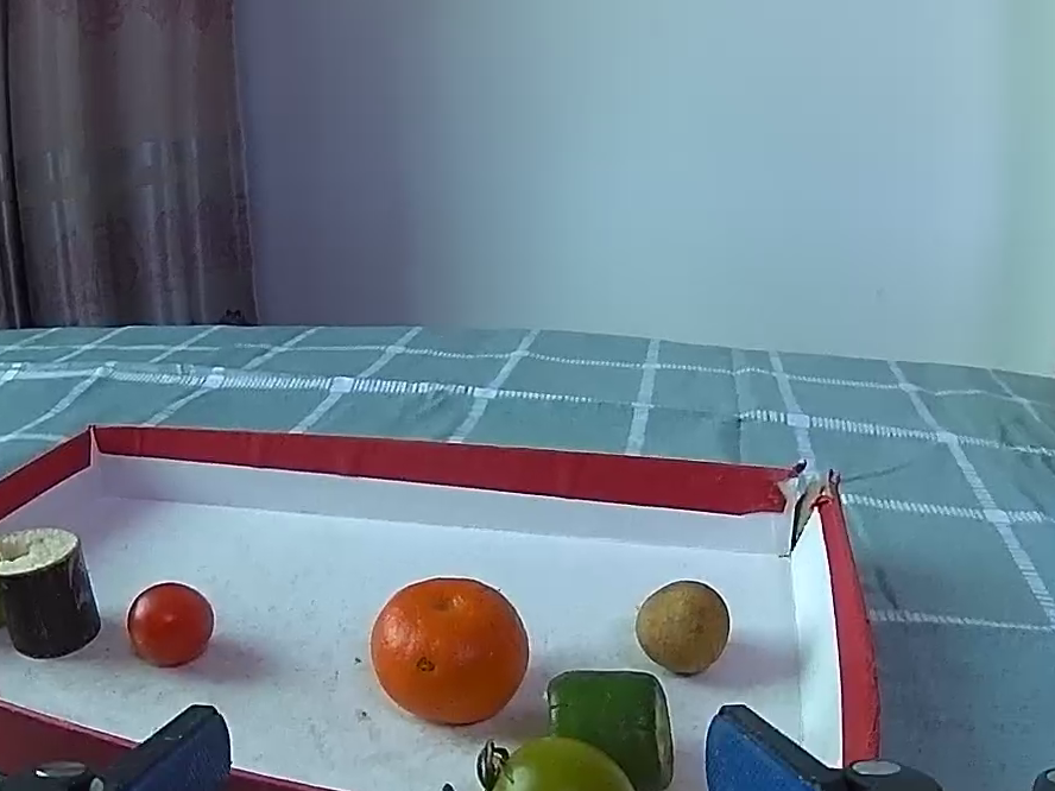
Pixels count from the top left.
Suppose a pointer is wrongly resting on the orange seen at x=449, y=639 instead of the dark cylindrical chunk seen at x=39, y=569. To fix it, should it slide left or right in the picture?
left

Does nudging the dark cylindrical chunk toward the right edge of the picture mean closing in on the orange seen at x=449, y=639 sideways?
yes

